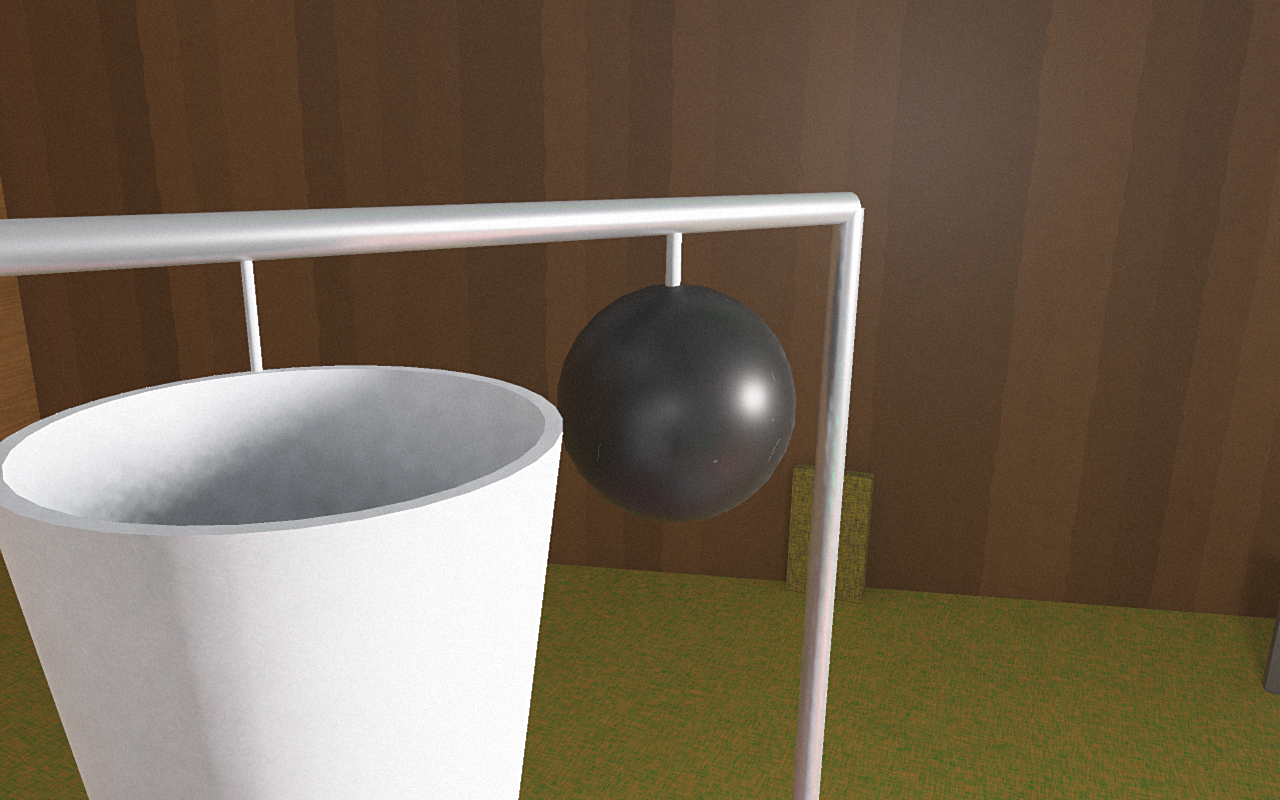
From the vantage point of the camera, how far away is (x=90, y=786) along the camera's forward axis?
0.458ft

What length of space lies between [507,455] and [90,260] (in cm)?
8.1

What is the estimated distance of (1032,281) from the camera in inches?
101.80

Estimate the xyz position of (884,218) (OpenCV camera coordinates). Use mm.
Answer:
(677, -503, 2597)

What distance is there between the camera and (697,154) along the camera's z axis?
262.2 centimetres

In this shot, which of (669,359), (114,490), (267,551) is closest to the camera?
(267,551)

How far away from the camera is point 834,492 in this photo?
31.1 centimetres

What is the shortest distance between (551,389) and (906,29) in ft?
4.631

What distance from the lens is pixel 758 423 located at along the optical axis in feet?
0.779

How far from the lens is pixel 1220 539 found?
8.858ft

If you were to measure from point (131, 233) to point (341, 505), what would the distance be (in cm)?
6.6

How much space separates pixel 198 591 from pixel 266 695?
0.018 m

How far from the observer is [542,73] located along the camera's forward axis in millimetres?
2624

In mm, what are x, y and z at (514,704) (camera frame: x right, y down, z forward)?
(-21, 51, 155)

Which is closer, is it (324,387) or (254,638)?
(254,638)

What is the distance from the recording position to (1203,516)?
2.690 m

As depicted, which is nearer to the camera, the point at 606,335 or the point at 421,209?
the point at 421,209

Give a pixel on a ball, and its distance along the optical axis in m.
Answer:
(676, 402), 0.231 m
